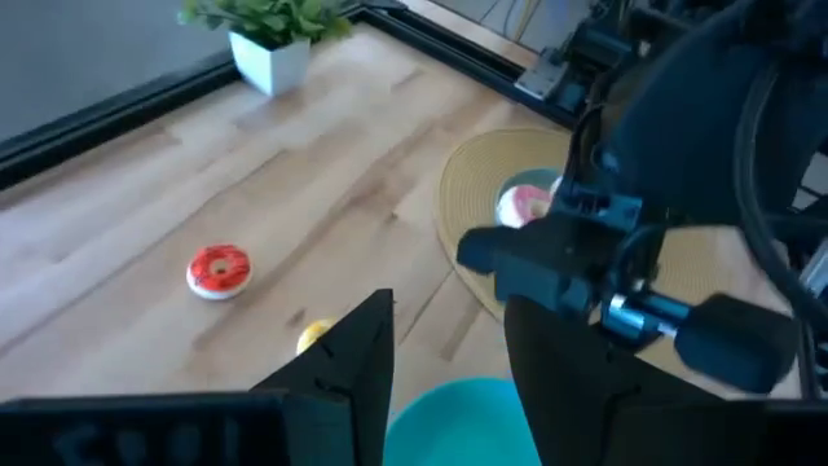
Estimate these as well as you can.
Side offset from my fingertips to the small red-frosted donut @ column 220, row 271? Answer: 192 mm left.
Along the gripper's forward direction, how far do the fingertips have left to the small red-frosted donut @ column 220, row 271? Answer: 251 mm.
